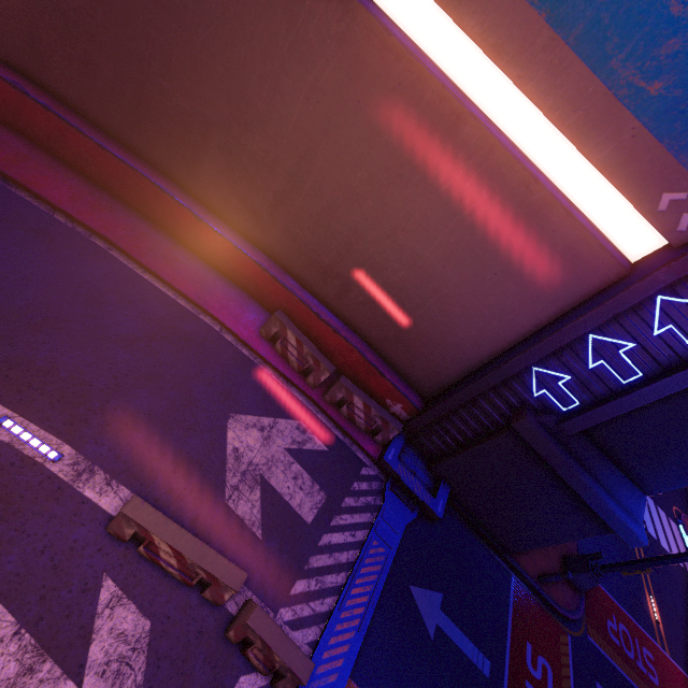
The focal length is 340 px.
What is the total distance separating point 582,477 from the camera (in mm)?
8742

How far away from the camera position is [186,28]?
313 inches

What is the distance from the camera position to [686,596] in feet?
56.5

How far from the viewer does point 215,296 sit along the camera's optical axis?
412 inches

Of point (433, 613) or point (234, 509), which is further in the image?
point (433, 613)

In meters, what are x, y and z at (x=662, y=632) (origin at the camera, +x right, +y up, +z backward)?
(13.19, -11.94, -14.23)

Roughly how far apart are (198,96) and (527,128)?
26.0 feet

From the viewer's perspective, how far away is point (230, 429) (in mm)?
8484

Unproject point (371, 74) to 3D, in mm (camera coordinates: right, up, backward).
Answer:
(601, 5905, -7543)

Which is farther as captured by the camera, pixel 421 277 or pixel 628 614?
pixel 628 614

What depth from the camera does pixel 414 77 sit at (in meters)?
7.29

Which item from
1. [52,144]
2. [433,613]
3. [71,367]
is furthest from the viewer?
[52,144]

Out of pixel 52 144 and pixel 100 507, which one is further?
pixel 52 144

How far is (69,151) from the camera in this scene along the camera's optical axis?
9.77 meters

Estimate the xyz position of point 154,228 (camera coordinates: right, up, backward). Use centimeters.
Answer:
(-583, 355, -1058)

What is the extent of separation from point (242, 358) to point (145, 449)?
3476mm

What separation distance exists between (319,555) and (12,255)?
9.85 metres

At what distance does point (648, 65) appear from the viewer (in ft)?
17.9

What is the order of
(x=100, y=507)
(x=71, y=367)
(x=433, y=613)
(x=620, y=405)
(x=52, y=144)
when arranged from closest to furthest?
(x=100, y=507), (x=71, y=367), (x=620, y=405), (x=433, y=613), (x=52, y=144)

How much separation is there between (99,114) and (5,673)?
12076 mm

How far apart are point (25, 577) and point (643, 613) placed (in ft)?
68.4

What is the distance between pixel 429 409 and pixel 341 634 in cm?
591

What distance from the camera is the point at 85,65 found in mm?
8820
